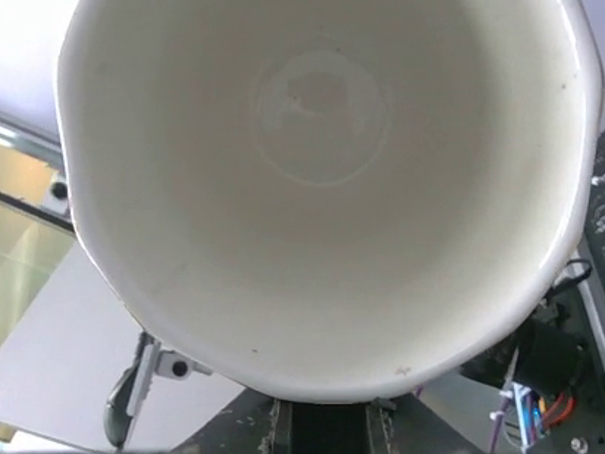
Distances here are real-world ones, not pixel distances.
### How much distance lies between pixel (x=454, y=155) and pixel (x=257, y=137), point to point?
35 millimeters

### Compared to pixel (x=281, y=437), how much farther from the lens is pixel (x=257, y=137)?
25 millimeters

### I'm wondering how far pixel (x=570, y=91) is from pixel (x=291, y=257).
54 millimeters

